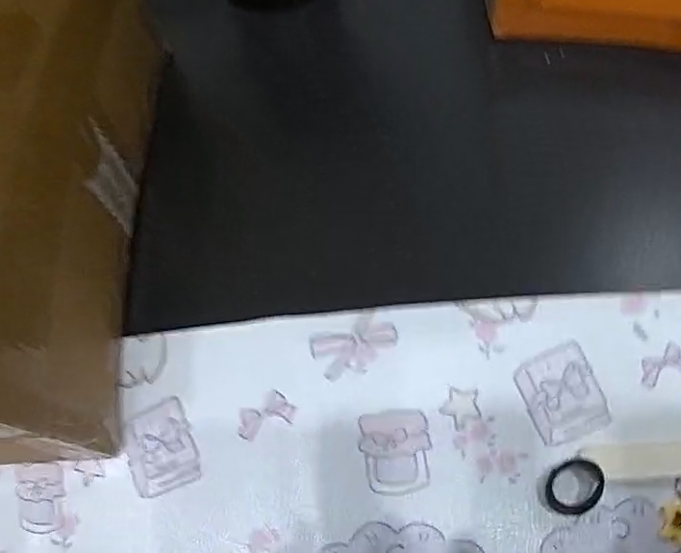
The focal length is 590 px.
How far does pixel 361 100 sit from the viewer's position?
0.32 meters

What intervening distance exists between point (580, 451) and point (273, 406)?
13.7cm

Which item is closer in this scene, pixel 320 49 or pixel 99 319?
pixel 99 319

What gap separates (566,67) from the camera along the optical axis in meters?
0.32

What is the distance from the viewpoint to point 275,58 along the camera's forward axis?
347mm

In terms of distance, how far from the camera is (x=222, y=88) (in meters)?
0.34

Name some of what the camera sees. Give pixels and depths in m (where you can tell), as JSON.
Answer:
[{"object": "mat", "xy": [223, 450], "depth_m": 0.253}, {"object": "ring", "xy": [577, 489]}, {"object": "small block", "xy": [646, 461], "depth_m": 0.219}]

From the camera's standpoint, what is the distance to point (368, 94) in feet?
1.06

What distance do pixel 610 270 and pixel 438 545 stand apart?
0.15 m

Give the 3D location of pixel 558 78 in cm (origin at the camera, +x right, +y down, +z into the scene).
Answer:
(12.0, -12.1, 31.6)

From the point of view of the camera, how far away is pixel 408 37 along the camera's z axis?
1.122ft

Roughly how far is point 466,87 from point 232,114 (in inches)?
5.18

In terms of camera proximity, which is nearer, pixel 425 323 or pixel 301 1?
pixel 425 323

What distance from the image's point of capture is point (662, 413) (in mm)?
232

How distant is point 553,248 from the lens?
0.27 metres

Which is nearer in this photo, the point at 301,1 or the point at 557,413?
the point at 557,413

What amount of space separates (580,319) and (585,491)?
79 mm

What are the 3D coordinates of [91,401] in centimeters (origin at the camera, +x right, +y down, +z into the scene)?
(-11.0, 4.9, 23.8)
